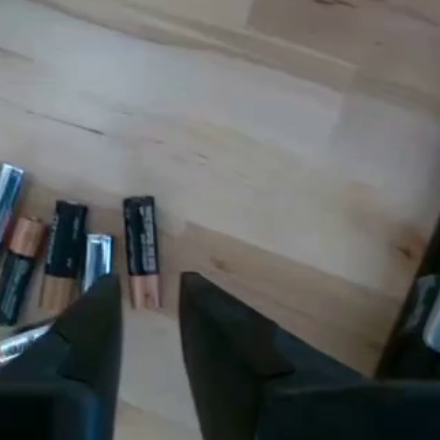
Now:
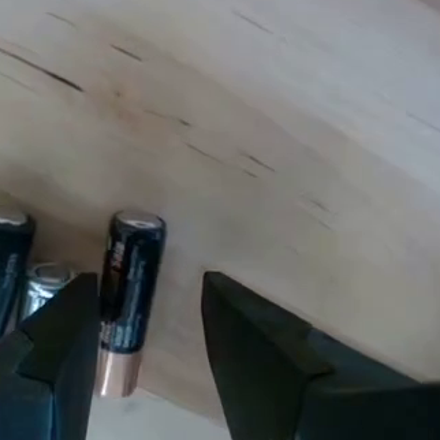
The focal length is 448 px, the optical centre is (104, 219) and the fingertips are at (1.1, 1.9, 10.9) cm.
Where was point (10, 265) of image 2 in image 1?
[75, 226]
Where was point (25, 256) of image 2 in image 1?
[83, 221]
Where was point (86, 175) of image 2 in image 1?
[112, 177]
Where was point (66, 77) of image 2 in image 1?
[96, 129]
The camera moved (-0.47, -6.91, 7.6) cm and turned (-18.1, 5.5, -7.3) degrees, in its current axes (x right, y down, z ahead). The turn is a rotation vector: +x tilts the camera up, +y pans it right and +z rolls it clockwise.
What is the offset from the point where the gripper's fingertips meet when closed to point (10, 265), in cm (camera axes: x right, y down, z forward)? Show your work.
Same point in image 1: (75, 226)
Lens distortion: small
Without the rotation = (75, 226) rotated by (18.1, -5.5, 7.3) degrees = (37, 73)
Parallax in y = 73 - 265 = -192 px
Pixels from centre = 73 - 219 = -146 px
Depth = (focal length * move down - pixels from centre * move ahead) / parallax = (448 * (-6.91) - (-146) * 7.6) / (-192) = (-3095.68 - (-1109.6)) / (-192) = -1986.08 / (-192) = 10.3 cm
Right of the camera = (x - centre x) * depth / focal length = (10 - 104) * 10.3 / 448 = -2.2 cm
Down from the camera = (y - centre y) * depth / focal length = (265 - 219) * 10.3 / 448 = 1.1 cm
From the fingertips = (right, down, depth) - fingertips = (-2.2, 1.1, 10.3) - (1.1, 1.9, 10.9) = (-3.3, -0.8, -0.6) cm
Would the fingertips close on that exact spot? maybe
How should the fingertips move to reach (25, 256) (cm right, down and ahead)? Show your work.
Same point in image 1: (83, 221)
Lens distortion: small
Without the rotation = (83, 221) rotated by (18.1, -5.5, 7.3) degrees = (46, 69)
Parallax in y = 69 - 256 = -187 px
Pixels from centre = 69 - 219 = -150 px
Depth = (focal length * move down - pixels from centre * move ahead) / parallax = (448 * (-6.91) - (-150) * 7.6) / (-187) = (-3095.68 - (-1140)) / (-187) = -1955.68 / (-187) = 10.5 cm
Right of the camera = (x - centre x) * depth / focal length = (25 - 104) * 10.5 / 448 = -1.9 cm
Down from the camera = (y - centre y) * depth / focal length = (256 - 219) * 10.5 / 448 = 0.9 cm
From the fingertips = (right, down, depth) - fingertips = (-1.9, 0.9, 10.5) - (1.1, 1.9, 10.9) = (-3.0, -1.0, -0.4) cm
Would the fingertips close on that exact spot? maybe
